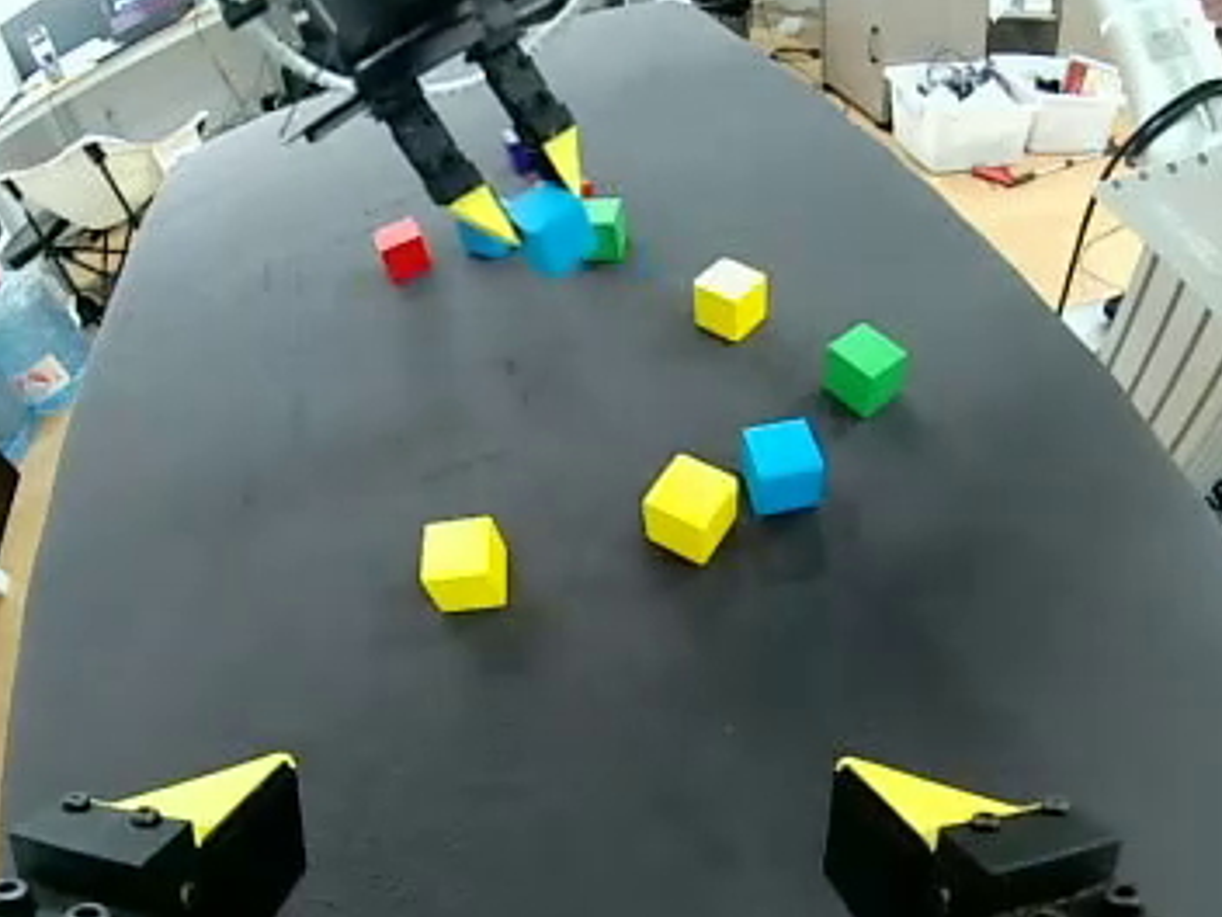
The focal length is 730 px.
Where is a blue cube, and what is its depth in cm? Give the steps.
Location: (786, 470)
Edges: (784, 422), (784, 512)
Size in pixels = 512 - 422 = 90 px
True size ~ 4.0 cm
Depth = focal length * true size / size in pixels = 730 * 4.0 / 90 = 32.4 cm
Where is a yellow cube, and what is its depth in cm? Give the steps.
Location: (692, 494)
Edges: (670, 547), (710, 467)
Size in pixels = sqrt((710 - 670)**2 + (547 - 467)**2) = 89 px
True size ~ 3.9 cm
Depth = focal length * true size / size in pixels = 730 * 3.9 / 89 = 32.0 cm
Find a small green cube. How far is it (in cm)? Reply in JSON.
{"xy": [616, 234], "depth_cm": 44.0}
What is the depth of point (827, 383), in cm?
35.8
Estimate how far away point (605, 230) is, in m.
0.439
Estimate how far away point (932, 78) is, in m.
1.614
